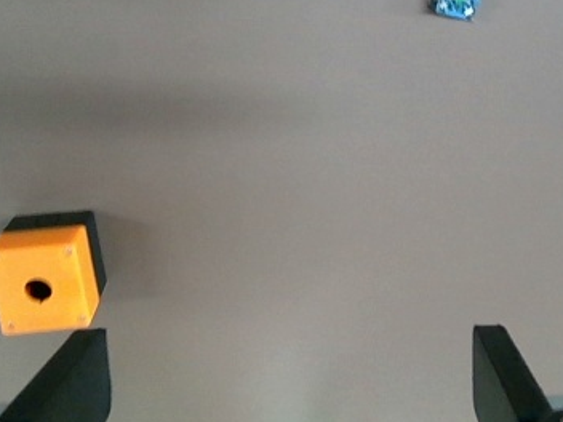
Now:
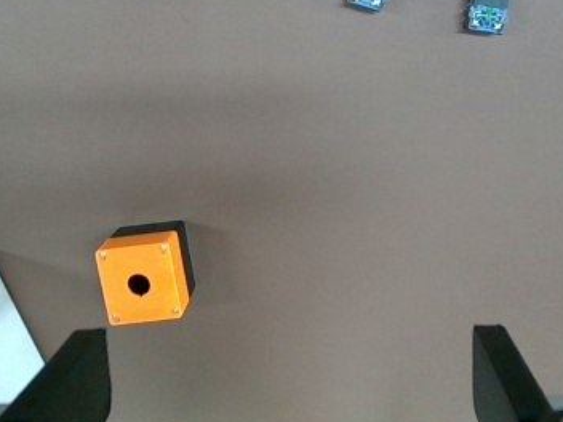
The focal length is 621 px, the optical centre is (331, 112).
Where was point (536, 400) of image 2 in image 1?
on the gripper
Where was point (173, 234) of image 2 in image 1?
[80, 230]
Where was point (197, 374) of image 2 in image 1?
hidden
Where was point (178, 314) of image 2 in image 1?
[85, 321]
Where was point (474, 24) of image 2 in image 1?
[442, 7]
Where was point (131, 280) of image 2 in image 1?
[29, 285]
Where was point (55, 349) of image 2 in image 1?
out of view
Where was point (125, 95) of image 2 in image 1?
[21, 63]
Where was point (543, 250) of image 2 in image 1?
[490, 249]
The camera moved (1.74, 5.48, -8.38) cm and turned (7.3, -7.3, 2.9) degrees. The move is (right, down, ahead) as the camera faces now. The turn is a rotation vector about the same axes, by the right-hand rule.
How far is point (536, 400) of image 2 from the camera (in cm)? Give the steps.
Match in image 1: it moves with the camera, so can't triangulate
Estimated depth ≈ 11.3 cm
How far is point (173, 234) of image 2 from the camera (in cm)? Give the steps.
Match in image 1: (80, 230)
Lens distortion: small
With the camera's turn undone = (80, 230) rotated by (-7.3, 7.3, -2.9) degrees = (169, 318)
Shift in y = 318 - 234 = 84 px
Pixels from centre = 318 - 112 = 206 px
Depth = (focal length * move down - pixels from centre * move ahead) / shift = (621 * 5.48 - 206 * (-8.38)) / 84 = (3403.08 - (-1726.28)) / 84 = 5129.36 / 84 = 61.1 cm
